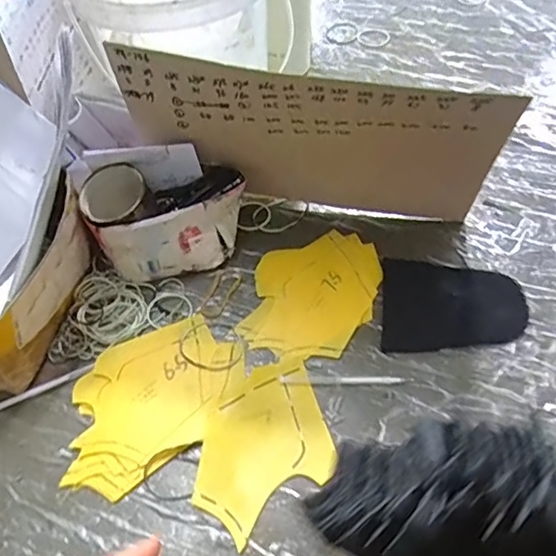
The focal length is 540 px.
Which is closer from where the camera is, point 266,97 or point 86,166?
point 266,97

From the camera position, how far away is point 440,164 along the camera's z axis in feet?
1.545

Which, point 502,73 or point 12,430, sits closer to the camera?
point 12,430

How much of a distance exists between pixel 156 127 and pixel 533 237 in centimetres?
37.2

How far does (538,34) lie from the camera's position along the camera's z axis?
28.80 inches

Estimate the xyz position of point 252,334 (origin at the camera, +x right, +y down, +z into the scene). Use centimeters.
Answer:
(-2.3, 5.1, 48.8)

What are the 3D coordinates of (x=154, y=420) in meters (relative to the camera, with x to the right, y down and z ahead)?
(-0.099, 0.114, 0.437)

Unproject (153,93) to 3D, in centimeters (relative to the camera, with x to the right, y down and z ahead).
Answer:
(-10.2, -15.1, 44.6)

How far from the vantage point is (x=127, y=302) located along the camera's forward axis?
1.682 ft

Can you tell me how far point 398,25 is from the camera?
77.7 centimetres

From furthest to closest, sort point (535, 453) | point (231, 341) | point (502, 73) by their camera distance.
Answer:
point (502, 73) → point (231, 341) → point (535, 453)

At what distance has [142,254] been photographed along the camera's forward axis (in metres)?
0.506

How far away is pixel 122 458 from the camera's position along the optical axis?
42.2cm

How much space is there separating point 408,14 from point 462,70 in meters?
0.155

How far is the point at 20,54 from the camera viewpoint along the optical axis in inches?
19.78

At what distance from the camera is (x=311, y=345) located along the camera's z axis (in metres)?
0.475

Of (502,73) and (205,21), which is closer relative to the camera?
(205,21)

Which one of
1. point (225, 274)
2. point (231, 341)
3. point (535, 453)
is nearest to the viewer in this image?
point (535, 453)

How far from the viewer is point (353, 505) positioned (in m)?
0.227

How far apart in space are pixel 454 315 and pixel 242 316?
0.628 ft

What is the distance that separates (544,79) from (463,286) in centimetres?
34.4

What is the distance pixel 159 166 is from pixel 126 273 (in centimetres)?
10.6

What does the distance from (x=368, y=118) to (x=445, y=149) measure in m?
0.075
